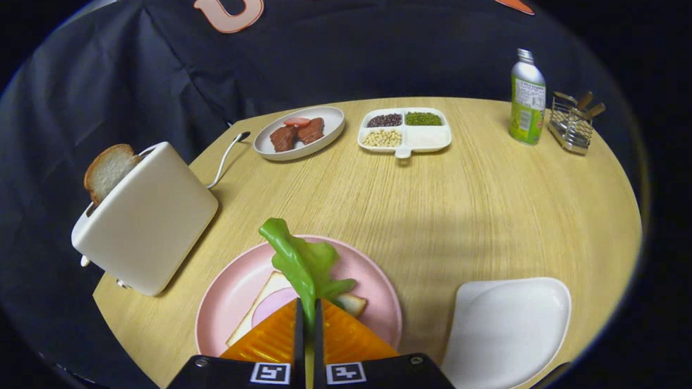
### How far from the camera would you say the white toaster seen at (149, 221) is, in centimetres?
22.0

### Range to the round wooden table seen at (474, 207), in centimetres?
24.8

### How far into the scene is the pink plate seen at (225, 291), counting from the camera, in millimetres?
204

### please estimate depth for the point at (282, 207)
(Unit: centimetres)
33.0

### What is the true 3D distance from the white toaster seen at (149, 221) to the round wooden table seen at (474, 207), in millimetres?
410

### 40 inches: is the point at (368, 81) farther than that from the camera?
No

